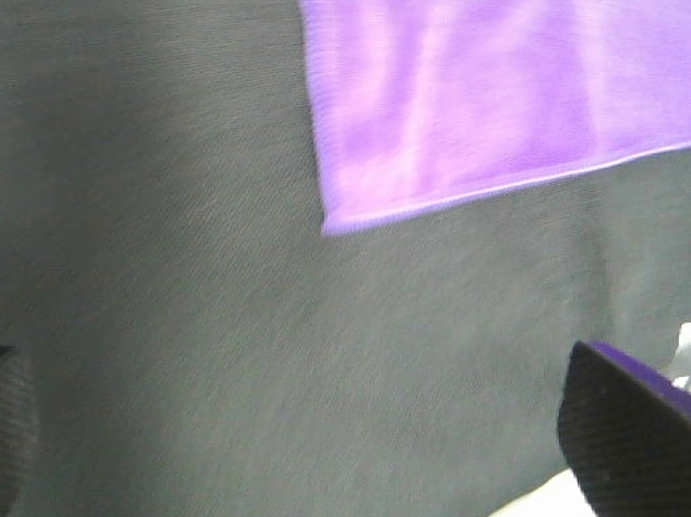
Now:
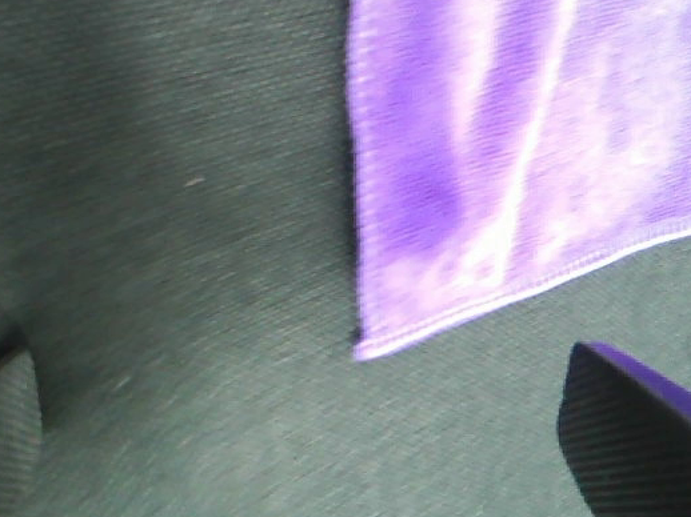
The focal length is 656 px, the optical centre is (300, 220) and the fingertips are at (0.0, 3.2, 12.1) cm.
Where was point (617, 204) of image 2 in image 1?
[487, 157]
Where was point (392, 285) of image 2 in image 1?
[342, 185]
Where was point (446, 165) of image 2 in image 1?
[367, 121]
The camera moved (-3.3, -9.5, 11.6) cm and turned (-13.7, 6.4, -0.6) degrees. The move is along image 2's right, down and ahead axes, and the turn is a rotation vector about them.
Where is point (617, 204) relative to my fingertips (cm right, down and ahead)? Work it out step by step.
Same point in image 1: (487, 157)
Lens distortion: small
Corrected for the turn = (487, 157) rotated by (13.7, -6.4, 0.6) degrees = (419, -3)
Shift in y = -3 - 204 = -207 px
Pixels from centre = -3 - 220 = -223 px
Depth = (focal length * move down - pixels from centre * move ahead) / shift = (656 * (-9.5) - (-223) * 11.6) / (-207) = (-6232 - (-2586.8)) / (-207) = -3645.2 / (-207) = 17.6 cm
Right of the camera = (x - centre x) * depth / focal length = (617 - 300) * 17.6 / 656 = 8.5 cm
Down from the camera = (y - centre y) * depth / focal length = (204 - 220) * 17.6 / 656 = -0.4 cm
From the fingertips = (right, down, depth) - fingertips = (8.5, -0.4, 17.6) - (0.0, 3.2, 12.1) = (8.5, -3.6, 5.5) cm
Between the fingers? no
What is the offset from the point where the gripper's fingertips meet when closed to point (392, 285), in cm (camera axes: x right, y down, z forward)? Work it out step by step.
Same point in image 1: (342, 185)
Lens distortion: small
Corrected for the turn = (342, 185) rotated by (13.7, -6.4, 0.6) degrees = (270, 23)
Shift in y = 23 - 285 = -262 px
Pixels from centre = 23 - 220 = -197 px
Depth = (focal length * move down - pixels from centre * move ahead) / shift = (656 * (-9.5) - (-197) * 11.6) / (-262) = (-6232 - (-2285.2)) / (-262) = -3946.8 / (-262) = 15.1 cm
Right of the camera = (x - centre x) * depth / focal length = (392 - 300) * 15.1 / 656 = 2.1 cm
Down from the camera = (y - centre y) * depth / focal length = (285 - 220) * 15.1 / 656 = 1.5 cm
From the fingertips = (right, down, depth) - fingertips = (2.1, 1.5, 15.1) - (0.0, 3.2, 12.1) = (2.1, -1.7, 3.0) cm
Between the fingers? no
